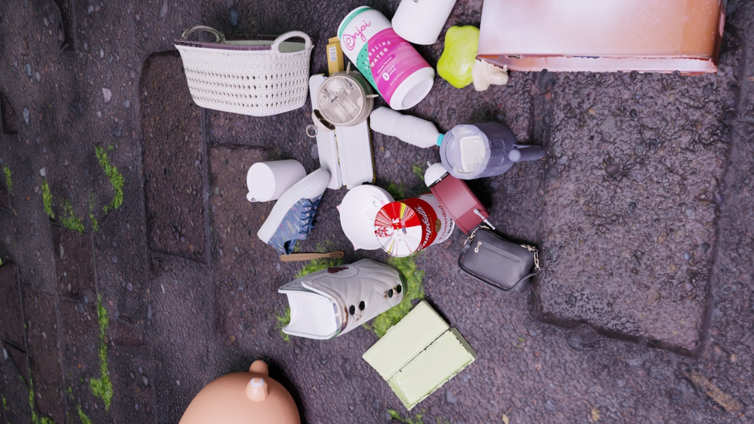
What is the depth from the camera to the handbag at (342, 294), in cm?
92.7
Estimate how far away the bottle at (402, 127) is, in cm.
89.4
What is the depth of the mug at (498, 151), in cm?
78.8
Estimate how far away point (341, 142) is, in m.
0.95
